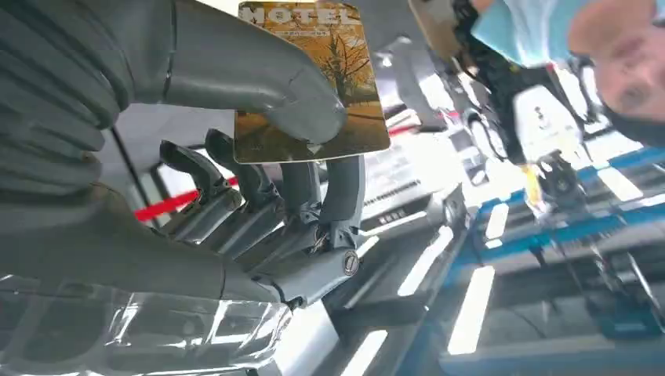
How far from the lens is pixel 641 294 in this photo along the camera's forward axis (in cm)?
169.8

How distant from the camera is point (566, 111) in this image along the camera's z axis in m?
1.756

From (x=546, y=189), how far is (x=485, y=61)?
82.9cm

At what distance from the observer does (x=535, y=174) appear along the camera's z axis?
1956 mm

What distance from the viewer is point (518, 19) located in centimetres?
78.1

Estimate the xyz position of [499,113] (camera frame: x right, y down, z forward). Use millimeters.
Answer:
(948, -442, 1926)

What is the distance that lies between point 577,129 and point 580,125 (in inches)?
1.58

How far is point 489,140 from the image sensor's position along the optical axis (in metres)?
1.949

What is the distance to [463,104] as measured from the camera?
2.020 meters

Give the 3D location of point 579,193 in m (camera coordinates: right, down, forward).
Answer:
(1.417, 0.015, 1.935)

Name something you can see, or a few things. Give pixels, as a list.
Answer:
- card (360, 77)

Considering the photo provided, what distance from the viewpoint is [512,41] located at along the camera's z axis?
2.684ft

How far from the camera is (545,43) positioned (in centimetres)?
76.7

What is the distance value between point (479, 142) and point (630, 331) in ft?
4.036
